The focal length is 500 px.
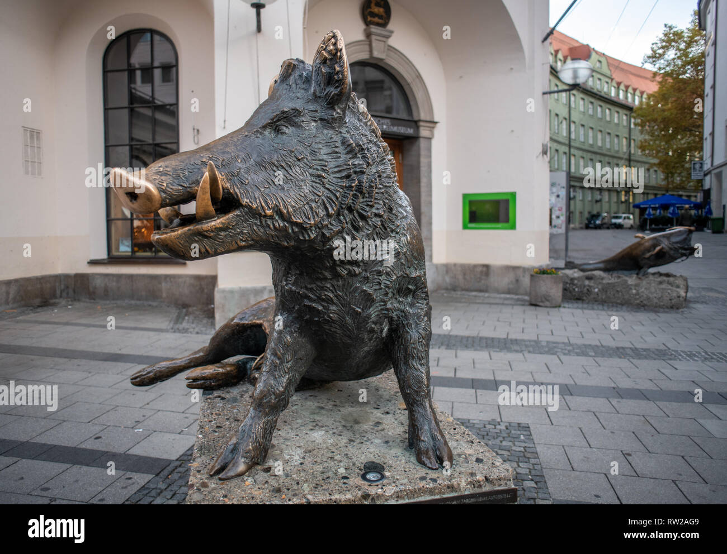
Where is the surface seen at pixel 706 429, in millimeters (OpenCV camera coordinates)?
(2427, 1082, 3564)

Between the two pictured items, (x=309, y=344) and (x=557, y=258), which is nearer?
(x=309, y=344)

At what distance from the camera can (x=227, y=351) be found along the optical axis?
8.56 ft

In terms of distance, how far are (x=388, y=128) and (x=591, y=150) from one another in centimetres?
4340

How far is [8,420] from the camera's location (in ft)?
12.4

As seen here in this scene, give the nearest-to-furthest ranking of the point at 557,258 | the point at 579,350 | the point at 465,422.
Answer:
1. the point at 465,422
2. the point at 579,350
3. the point at 557,258

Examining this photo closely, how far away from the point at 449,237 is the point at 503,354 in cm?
509

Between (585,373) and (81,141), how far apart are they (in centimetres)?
859

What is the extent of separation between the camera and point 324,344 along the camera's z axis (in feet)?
6.04

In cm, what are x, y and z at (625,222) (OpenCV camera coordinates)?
(2215, -461, 4259)

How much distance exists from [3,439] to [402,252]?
327 cm

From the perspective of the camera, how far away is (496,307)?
864cm

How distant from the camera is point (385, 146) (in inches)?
69.6

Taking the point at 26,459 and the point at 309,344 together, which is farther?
the point at 26,459

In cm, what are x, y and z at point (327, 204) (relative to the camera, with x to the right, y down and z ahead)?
(-11, -22, 154)

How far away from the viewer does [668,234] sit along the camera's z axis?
8641 mm

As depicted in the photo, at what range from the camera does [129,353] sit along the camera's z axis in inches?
222

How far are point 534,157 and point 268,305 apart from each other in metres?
8.39

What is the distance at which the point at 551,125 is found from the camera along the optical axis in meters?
39.8

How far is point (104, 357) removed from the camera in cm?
548

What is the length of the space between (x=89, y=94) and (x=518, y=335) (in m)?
8.04

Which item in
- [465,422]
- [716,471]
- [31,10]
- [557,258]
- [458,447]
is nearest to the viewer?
[458,447]

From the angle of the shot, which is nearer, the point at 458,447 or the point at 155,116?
the point at 458,447
